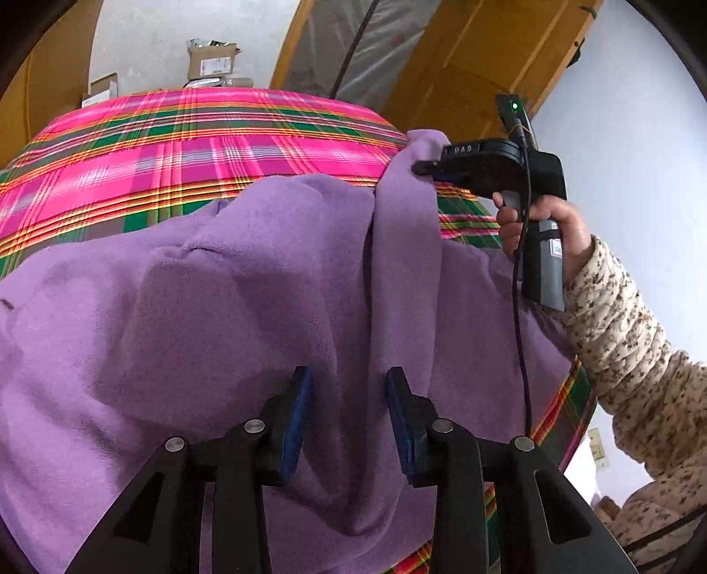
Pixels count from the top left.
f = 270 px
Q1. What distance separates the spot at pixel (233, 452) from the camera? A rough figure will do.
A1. 63 mm

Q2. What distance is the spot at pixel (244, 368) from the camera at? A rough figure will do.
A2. 105 mm

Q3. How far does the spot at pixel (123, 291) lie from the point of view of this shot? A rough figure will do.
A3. 99 mm

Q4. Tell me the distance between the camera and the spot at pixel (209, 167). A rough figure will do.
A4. 207 mm

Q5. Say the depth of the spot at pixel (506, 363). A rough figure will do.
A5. 187 mm

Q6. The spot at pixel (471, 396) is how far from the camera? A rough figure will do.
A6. 158 mm

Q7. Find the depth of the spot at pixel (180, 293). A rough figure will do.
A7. 93 mm

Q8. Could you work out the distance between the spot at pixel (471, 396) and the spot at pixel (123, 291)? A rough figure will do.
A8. 209 mm

